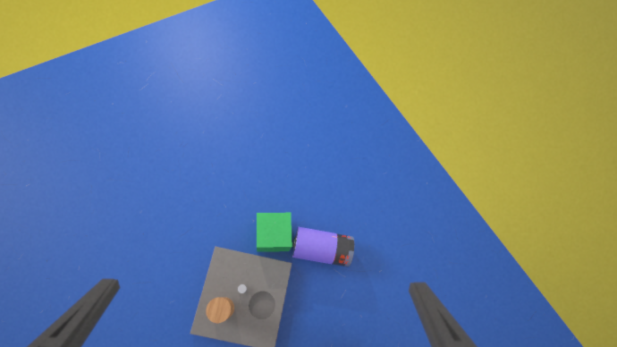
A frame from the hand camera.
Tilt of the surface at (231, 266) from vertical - 90 deg
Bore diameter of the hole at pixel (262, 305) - 27 mm
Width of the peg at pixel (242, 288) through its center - 8 mm
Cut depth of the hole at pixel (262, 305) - 5 mm
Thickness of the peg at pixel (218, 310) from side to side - 21 mm
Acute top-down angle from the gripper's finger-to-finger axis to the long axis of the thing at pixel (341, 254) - 8 deg
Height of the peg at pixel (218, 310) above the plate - 40 mm
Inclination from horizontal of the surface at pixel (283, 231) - 0 deg
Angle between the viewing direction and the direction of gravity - 22 deg
